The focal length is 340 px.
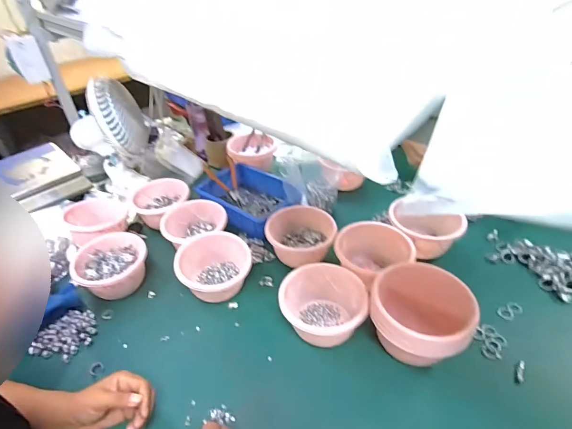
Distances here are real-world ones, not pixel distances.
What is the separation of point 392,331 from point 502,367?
213 millimetres

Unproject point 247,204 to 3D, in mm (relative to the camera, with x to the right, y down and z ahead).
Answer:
(-110, -28, 939)

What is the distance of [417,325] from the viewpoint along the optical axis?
622 mm

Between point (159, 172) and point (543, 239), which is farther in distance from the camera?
point (159, 172)

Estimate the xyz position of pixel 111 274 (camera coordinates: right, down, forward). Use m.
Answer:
(-0.360, 0.124, 0.674)

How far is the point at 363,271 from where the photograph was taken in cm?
63.1

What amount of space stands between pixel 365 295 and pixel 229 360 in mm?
264

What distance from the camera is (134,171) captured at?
1006mm

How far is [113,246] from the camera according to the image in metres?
0.74

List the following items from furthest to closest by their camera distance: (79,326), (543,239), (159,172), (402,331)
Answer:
(159,172) → (543,239) → (79,326) → (402,331)

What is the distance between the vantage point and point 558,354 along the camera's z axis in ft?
2.01

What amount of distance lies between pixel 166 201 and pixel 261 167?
11.28 inches

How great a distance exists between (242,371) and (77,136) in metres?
0.75

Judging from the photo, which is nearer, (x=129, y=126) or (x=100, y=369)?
(x=100, y=369)

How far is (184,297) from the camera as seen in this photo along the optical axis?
2.323 feet

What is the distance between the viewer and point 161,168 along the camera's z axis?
1026 millimetres

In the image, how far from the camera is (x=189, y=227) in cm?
84.2

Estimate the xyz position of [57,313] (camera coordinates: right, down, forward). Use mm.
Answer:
(-459, 198, 648)

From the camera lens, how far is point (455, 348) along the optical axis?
515 millimetres

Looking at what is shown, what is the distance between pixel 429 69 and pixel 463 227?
383mm

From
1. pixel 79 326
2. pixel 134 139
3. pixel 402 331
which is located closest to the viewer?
pixel 402 331

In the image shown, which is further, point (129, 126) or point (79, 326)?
point (129, 126)

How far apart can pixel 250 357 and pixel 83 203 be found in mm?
558
